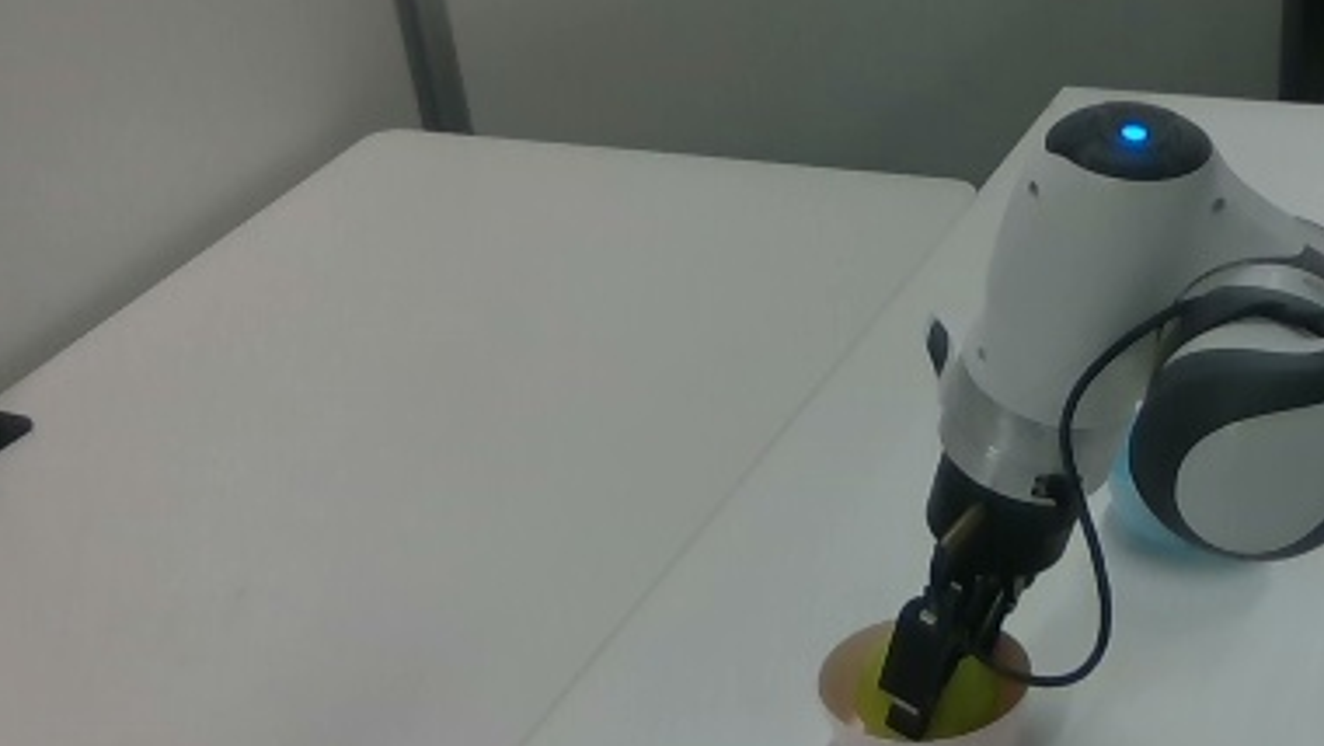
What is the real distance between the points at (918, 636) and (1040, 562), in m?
0.070
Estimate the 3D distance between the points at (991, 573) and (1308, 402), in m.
0.232
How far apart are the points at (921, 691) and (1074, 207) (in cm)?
26.9
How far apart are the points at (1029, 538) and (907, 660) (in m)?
0.087
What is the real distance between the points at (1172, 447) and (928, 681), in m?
0.228
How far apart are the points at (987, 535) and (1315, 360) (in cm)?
22.2
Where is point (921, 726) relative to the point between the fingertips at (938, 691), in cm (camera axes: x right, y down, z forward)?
-0.9, 1.8, -4.2
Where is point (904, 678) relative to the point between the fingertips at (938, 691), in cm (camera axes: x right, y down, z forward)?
-1.8, -0.8, -7.7
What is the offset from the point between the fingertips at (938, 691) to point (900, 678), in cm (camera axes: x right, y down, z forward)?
-1.9, -0.8, -7.9
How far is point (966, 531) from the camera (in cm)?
103.3
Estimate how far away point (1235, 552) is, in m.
0.899
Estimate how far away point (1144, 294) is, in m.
0.927
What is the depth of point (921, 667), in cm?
105.2
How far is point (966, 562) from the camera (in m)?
1.043
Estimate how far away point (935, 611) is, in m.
1.045
